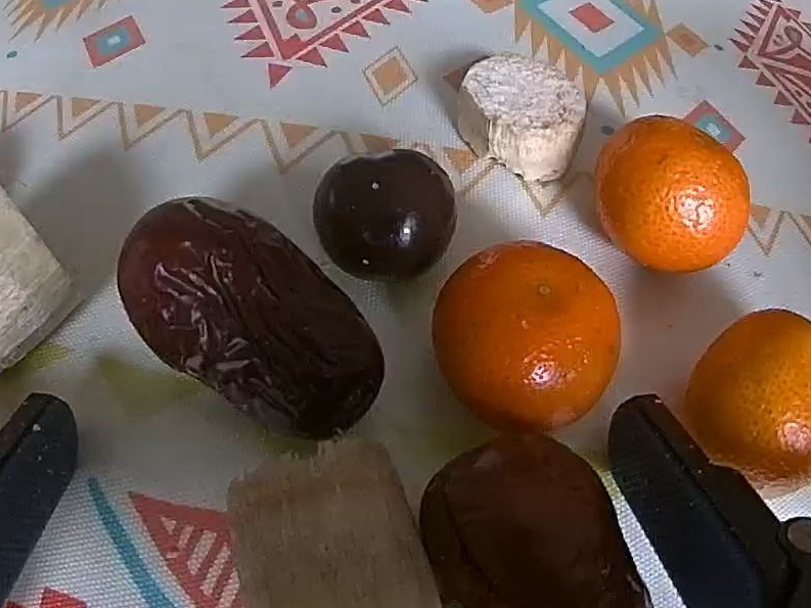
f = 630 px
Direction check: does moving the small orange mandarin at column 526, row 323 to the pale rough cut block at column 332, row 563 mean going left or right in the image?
left
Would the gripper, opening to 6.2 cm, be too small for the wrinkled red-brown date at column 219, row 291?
no
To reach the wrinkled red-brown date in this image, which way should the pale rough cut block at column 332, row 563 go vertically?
up
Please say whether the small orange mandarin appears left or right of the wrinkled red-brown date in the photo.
right
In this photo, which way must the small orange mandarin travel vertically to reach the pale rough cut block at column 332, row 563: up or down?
down
